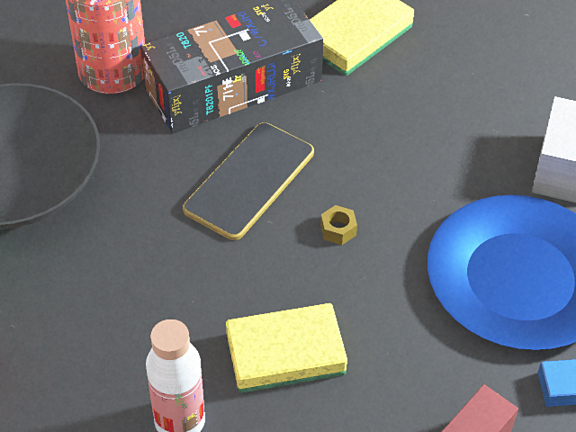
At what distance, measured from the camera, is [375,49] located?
1347 mm

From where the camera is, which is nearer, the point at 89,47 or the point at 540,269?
the point at 540,269

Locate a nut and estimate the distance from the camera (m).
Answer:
(338, 232), 1.177 m

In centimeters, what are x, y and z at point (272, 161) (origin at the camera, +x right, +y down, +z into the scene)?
(-1.6, -5.5, 124.5)

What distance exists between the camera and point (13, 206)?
1.21m

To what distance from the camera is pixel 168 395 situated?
994mm

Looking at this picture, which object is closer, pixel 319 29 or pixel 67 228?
pixel 67 228

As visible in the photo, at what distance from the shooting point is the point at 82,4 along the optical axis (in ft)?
3.97

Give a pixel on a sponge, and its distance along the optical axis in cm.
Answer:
(285, 347), 108.6 cm

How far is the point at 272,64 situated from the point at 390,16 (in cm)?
16.8

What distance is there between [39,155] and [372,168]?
1.118 ft

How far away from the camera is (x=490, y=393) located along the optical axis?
1033 mm

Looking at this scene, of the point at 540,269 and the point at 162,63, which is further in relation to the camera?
the point at 162,63

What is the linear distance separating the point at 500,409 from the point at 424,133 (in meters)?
0.36

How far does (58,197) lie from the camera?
3.973 ft

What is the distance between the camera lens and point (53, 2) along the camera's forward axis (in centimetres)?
140.3

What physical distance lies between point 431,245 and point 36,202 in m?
0.39

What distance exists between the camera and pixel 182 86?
1232 mm

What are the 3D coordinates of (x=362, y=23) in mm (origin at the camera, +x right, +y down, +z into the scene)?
(82, -212, 1348)
